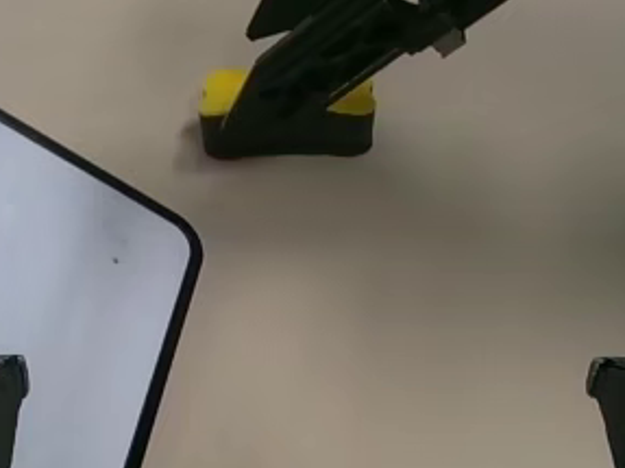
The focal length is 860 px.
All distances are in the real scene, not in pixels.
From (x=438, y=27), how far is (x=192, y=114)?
117mm

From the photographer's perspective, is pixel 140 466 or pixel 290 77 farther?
pixel 290 77

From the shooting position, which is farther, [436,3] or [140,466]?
[436,3]

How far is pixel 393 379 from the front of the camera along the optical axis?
0.255 m

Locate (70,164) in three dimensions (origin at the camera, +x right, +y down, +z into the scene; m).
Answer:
(-0.078, -0.022, 0.274)

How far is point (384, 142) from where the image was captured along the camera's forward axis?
1.108 ft

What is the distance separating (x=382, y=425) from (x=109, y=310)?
86mm

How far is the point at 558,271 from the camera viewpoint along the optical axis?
286 mm

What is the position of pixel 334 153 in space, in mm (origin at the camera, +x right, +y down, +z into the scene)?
(7, -30, 332)

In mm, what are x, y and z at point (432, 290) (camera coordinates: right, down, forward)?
(38, 19, 281)

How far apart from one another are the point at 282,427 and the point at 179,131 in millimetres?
150

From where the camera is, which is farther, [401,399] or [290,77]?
[290,77]

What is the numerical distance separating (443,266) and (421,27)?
77 millimetres

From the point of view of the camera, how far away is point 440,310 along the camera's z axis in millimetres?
274

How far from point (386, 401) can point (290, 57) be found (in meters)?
0.122

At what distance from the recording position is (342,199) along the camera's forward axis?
1.031 ft

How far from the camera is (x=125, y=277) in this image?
26.0 centimetres

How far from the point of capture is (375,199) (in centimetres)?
31.4

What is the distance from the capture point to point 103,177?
27.8 cm

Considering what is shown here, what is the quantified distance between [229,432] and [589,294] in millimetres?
122

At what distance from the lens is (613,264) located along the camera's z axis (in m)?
0.288
